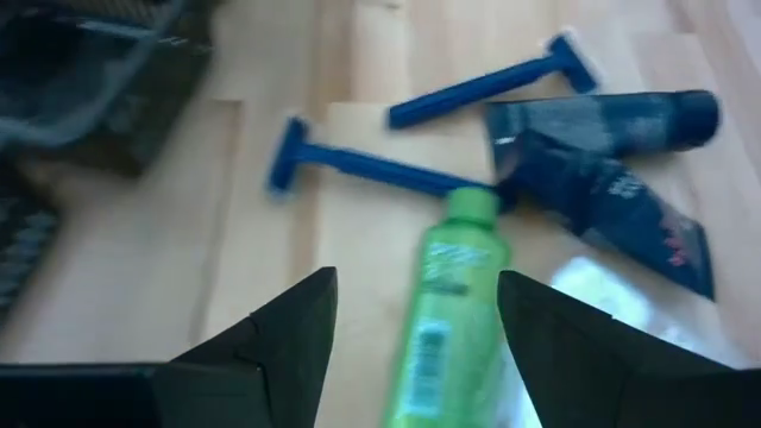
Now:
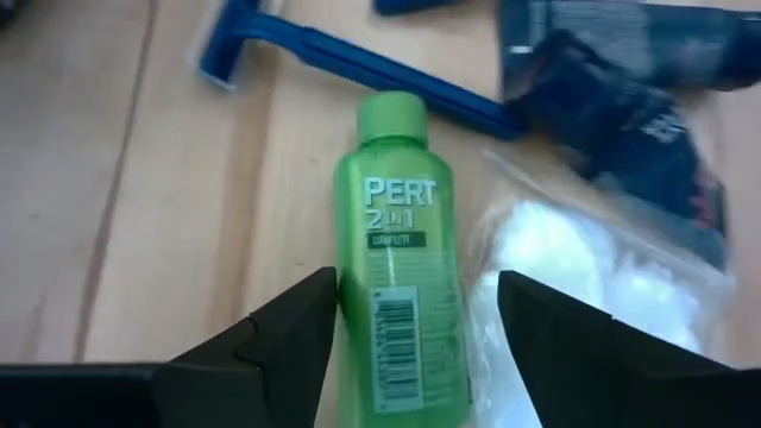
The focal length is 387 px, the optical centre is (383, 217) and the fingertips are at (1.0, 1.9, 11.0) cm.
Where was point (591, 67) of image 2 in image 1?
[555, 151]
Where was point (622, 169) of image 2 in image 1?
[601, 223]
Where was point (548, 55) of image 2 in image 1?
[520, 146]
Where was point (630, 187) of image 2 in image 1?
[612, 237]
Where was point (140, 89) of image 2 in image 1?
[225, 205]
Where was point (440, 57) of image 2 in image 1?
[441, 155]
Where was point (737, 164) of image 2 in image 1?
[715, 207]
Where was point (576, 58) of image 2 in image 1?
[540, 146]
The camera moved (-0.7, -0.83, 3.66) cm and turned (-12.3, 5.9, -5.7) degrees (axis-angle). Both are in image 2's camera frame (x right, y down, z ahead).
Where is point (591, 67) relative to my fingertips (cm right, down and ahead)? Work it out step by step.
In image 1: (555, 151)
Lens distortion: small
Corrected for the turn = (555, 151) rotated by (12.3, -5.9, 5.7) degrees = (527, 82)
Disparity in x = 527 - 591 = -64 px
Pixels from centre = 527 - 383 = 144 px
Depth = (focal length · move right - pixels from centre · move ahead) / disparity = (387 · (-0.7) - 144 · 3.66) / (-64) = (-270.9 - 527.04) / (-64) = -797.94 / (-64) = 12.5 cm
Right of the camera = (x - centre x) · depth / focal length = (591 - 383) · 12.5 / 387 = 6.7 cm
Down from the camera = (y - centre y) · depth / focal length = (67 - 217) · 12.5 / 387 = -4.8 cm
From the fingertips = (right, down, depth) - fingertips = (6.7, -4.8, 12.5) - (1.0, 1.9, 11.0) = (5.7, -6.7, 1.5) cm
Would the fingertips close on that exact spot? no
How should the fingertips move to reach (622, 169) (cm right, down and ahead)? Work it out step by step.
In image 1: (601, 223)
Lens distortion: small
Corrected for the turn = (601, 223) rotated by (12.3, -5.9, 5.7) degrees = (556, 160)
Disparity in x = 556 - 622 = -66 px
Pixels from centre = 556 - 383 = 173 px
Depth = (focal length · move right - pixels from centre · move ahead) / disparity = (387 · (-0.7) - 173 · 3.66) / (-66) = (-270.9 - 633.18) / (-66) = -904.08 / (-66) = 13.7 cm
Right of the camera = (x - centre x) · depth / focal length = (622 - 383) · 13.7 / 387 = 8.5 cm
Down from the camera = (y - centre y) · depth / focal length = (169 - 217) · 13.7 / 387 = -1.7 cm
From the fingertips = (right, down, depth) - fingertips = (8.5, -1.7, 13.7) - (1.0, 1.9, 11.0) = (7.5, -3.6, 2.7) cm
Would the fingertips close on that exact spot? no
